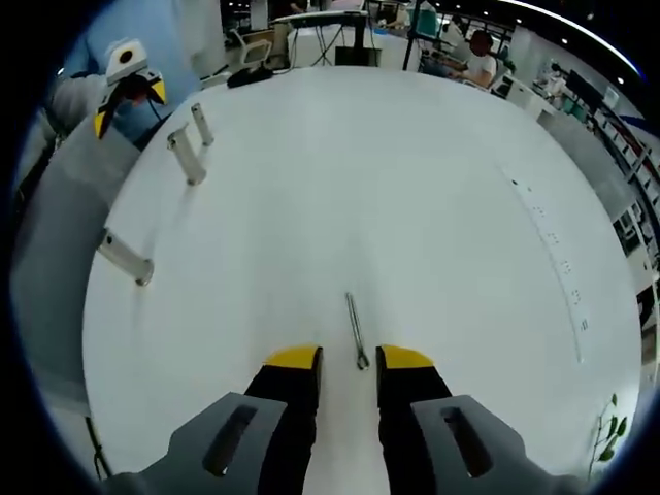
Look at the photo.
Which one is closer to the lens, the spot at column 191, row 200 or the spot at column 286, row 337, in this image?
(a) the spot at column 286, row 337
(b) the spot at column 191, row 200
(a) the spot at column 286, row 337
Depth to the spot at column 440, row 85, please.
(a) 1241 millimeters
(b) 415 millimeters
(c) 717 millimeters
(b) 415 millimeters
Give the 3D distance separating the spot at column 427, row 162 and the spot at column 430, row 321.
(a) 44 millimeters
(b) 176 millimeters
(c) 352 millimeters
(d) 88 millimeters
(b) 176 millimeters
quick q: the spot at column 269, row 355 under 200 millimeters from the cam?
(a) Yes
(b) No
(a) Yes
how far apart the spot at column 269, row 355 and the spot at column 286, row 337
17 millimeters
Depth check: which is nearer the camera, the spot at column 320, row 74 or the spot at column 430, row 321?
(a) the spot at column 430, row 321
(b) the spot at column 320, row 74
(a) the spot at column 430, row 321
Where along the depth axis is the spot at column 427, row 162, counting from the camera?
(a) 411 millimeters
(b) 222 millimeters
(b) 222 millimeters
